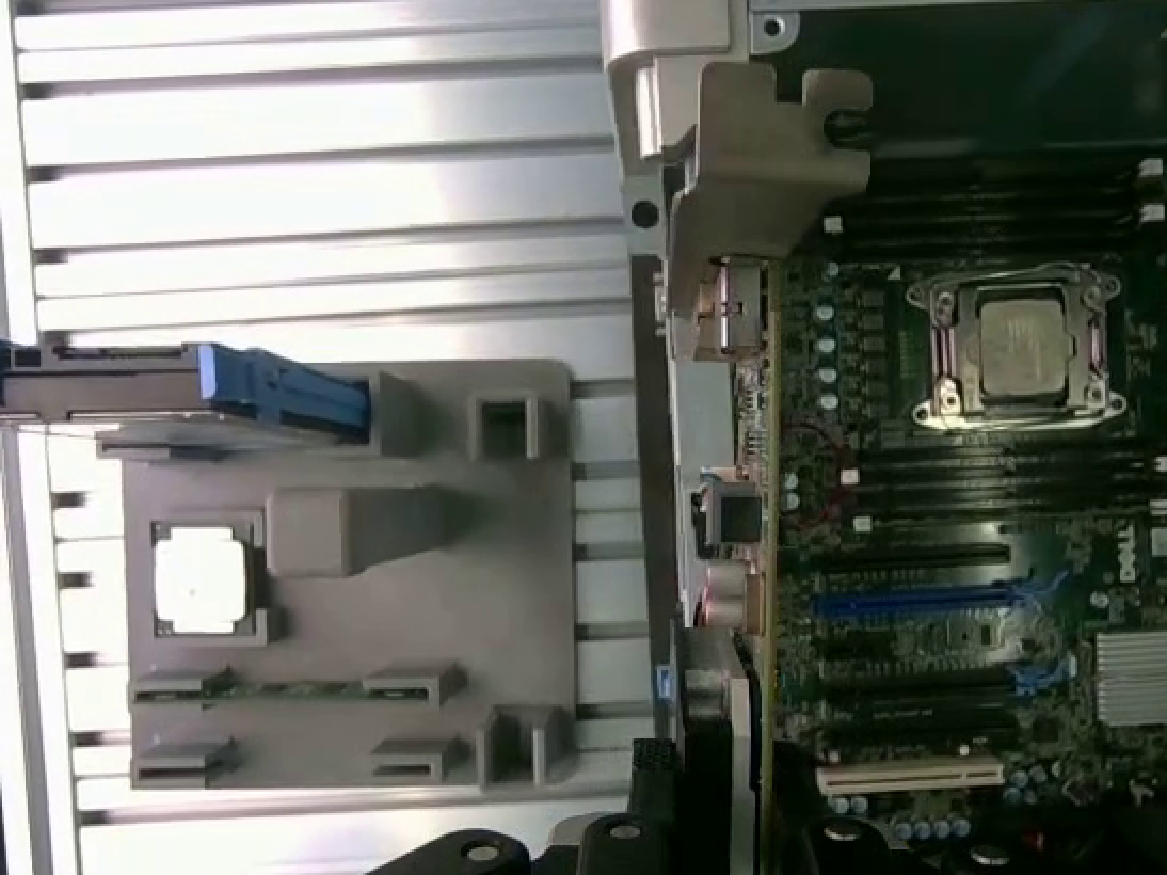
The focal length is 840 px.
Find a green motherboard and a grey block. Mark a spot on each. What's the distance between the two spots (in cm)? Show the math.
Green motherboard: at (1040, 391), depth ≈ 39.1 cm
Grey block: at (461, 622), depth ≈ 41.5 cm
Offset in the image plane ≈ 29.8 cm
Depth offset = 41.5 − 39.1 = 2.4 cm
Straight-line distance = √(offset in the image plane² + depth offset²) = √(29.8² + 2.4²) = 29.9 cm
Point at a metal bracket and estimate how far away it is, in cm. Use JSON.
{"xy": [764, 163], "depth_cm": 11.2}
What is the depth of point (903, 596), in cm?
39.7
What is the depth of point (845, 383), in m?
0.396
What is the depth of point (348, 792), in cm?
42.2
